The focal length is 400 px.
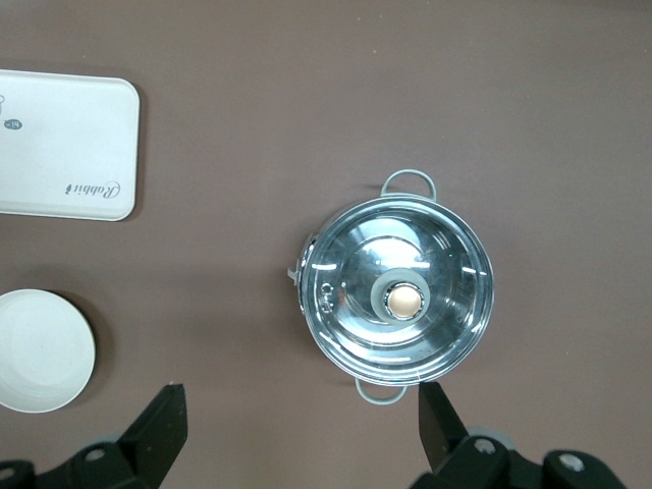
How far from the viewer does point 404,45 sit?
1.980ft

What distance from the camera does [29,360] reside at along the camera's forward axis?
637mm

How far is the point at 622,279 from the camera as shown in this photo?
62.2 cm

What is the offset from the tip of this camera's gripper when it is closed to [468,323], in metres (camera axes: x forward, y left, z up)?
(0.347, -0.192, -0.041)

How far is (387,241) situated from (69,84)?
1.802 feet

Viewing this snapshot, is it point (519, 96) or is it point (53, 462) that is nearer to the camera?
point (519, 96)

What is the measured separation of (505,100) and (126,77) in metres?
0.591

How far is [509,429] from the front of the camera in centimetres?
64.1

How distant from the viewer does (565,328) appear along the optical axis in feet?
2.063

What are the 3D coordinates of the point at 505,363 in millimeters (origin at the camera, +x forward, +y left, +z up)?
(634, -287, -189)

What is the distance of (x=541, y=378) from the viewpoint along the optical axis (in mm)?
634

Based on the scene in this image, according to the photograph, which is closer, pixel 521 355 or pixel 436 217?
pixel 436 217

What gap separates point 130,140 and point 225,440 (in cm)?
50.8

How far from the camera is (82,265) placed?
631 millimetres

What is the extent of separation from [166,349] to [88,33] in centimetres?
51.3

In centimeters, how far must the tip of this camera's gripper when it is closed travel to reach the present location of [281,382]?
50.7

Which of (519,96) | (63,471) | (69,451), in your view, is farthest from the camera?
(69,451)

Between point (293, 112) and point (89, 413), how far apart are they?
0.595 metres

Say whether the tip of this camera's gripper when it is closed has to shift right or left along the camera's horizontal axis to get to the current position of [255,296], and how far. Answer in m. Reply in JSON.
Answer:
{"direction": "left", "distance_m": 0.106}

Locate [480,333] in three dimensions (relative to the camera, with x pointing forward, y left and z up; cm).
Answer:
(49.6, -19.2, -11.0)

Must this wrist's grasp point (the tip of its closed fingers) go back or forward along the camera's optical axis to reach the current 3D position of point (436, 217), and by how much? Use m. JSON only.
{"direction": "forward", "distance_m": 0.333}

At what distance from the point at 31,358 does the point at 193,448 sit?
0.993 ft

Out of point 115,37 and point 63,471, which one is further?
point 115,37

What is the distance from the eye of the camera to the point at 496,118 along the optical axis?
0.609m

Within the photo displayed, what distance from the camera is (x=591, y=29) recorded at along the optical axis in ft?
1.964

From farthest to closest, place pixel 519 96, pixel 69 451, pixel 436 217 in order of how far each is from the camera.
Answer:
pixel 69 451, pixel 519 96, pixel 436 217

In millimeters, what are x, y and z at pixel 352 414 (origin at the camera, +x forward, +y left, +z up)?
(642, -40, -275)
